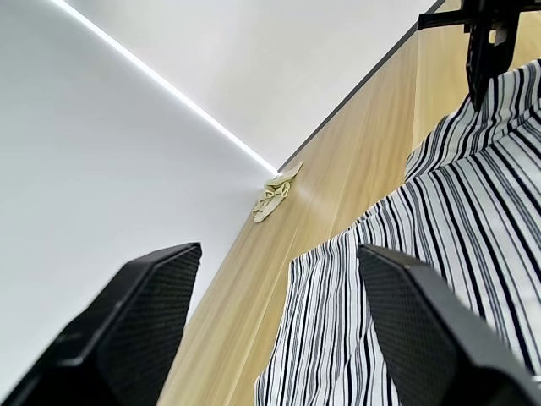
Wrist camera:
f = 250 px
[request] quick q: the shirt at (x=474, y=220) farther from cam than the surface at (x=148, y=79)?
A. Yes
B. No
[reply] B.
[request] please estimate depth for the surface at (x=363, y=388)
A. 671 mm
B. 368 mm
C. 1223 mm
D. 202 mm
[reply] D.
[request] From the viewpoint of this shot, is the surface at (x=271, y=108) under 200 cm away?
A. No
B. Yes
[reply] B.
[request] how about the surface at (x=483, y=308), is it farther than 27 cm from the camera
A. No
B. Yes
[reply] A.
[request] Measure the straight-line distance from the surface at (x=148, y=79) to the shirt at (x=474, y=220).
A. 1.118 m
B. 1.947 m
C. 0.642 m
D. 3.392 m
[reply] A.
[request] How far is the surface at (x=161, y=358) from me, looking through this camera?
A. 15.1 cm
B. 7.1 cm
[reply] B.
